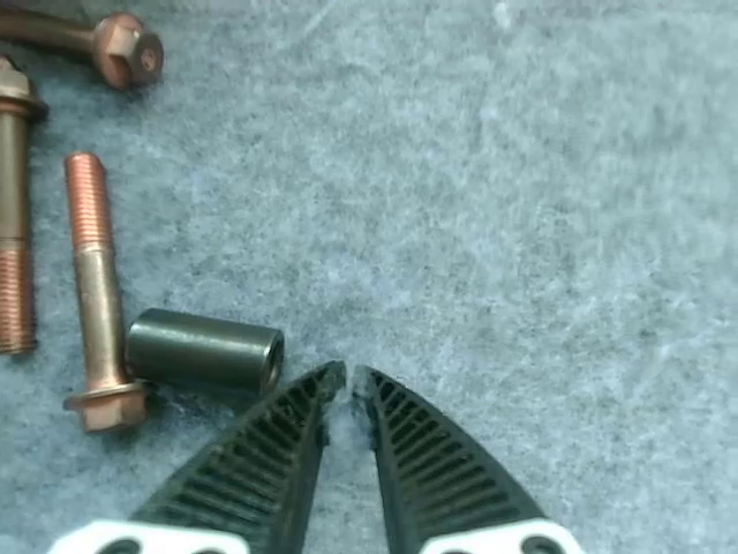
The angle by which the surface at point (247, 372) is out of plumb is 72 degrees.
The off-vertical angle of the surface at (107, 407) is 85 degrees.
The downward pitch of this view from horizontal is 81 degrees.
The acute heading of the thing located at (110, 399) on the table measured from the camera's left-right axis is 82 degrees.
